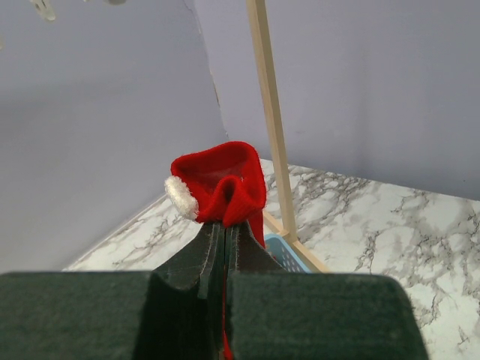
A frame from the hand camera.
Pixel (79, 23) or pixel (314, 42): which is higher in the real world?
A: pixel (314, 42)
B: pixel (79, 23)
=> B: pixel (79, 23)
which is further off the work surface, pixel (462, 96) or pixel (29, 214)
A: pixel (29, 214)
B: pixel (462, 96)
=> B: pixel (462, 96)
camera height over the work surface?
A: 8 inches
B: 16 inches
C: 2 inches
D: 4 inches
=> B: 16 inches
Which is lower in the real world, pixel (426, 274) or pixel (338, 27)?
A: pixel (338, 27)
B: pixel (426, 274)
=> B: pixel (426, 274)
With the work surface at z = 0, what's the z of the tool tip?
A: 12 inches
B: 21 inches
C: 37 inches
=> A: 12 inches
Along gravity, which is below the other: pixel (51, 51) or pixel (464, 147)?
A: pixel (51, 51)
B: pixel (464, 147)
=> B: pixel (464, 147)
